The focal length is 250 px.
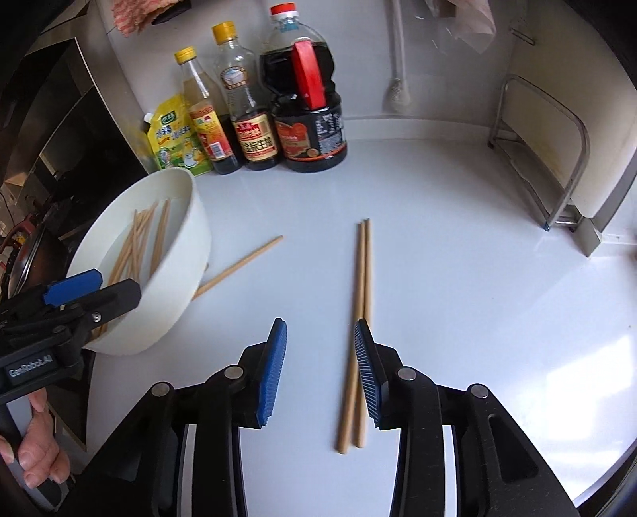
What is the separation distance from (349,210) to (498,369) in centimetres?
24.7

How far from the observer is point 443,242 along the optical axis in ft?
0.826

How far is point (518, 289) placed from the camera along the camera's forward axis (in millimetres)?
204

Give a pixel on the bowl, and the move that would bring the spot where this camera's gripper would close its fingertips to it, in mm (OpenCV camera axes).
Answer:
(191,247), offset (-136, -61, 101)

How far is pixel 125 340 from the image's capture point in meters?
0.183

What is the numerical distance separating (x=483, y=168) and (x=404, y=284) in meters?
0.268

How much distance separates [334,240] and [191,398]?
0.231 meters

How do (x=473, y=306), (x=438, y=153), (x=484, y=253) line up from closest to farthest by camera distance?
(x=473, y=306) < (x=484, y=253) < (x=438, y=153)

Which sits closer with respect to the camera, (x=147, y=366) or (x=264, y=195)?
(x=147, y=366)

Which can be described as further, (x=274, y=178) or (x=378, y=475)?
(x=274, y=178)

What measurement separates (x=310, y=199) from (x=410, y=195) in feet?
0.439

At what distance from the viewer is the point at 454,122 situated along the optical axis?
33.0 cm

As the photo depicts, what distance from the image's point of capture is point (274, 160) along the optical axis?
1.215 feet

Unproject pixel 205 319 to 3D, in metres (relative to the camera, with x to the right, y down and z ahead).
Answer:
(-0.127, 0.055, 0.248)

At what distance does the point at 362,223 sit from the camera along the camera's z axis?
10.95 inches

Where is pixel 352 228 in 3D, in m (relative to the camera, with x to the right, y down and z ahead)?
(0.037, -0.049, 0.281)

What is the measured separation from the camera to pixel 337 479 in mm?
148

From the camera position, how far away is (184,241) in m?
0.215
